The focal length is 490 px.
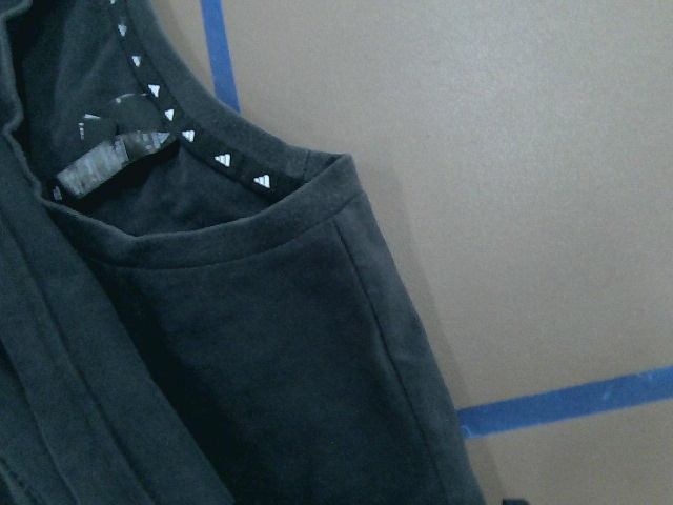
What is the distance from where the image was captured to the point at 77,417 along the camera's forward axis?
0.172 m

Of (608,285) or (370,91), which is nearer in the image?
(608,285)

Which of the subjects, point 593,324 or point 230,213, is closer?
point 593,324

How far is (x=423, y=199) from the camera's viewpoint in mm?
186

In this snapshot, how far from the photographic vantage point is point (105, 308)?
0.189 m

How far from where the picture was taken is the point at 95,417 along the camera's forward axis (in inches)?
6.70

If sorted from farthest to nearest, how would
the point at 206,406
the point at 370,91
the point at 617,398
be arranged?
the point at 370,91, the point at 206,406, the point at 617,398

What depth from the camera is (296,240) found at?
184 millimetres

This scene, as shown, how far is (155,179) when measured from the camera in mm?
208

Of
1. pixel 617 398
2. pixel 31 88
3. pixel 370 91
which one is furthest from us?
pixel 31 88

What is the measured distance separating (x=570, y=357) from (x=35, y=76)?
265mm

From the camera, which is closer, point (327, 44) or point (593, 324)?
point (593, 324)

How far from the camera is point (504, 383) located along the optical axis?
165 mm

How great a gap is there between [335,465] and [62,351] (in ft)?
0.357

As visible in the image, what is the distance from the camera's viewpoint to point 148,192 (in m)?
0.208

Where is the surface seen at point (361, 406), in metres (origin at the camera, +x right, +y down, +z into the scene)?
(0.008, 0.054, 0.169)

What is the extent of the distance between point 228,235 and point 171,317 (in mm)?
39

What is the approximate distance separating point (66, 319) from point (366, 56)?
0.160m

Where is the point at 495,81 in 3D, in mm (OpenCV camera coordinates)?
(63, -67, 193)

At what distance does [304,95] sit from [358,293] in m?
0.090

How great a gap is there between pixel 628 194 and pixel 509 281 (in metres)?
0.053

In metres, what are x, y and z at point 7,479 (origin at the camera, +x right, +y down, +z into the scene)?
(-0.122, 0.084, 0.178)

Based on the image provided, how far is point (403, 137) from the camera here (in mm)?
194
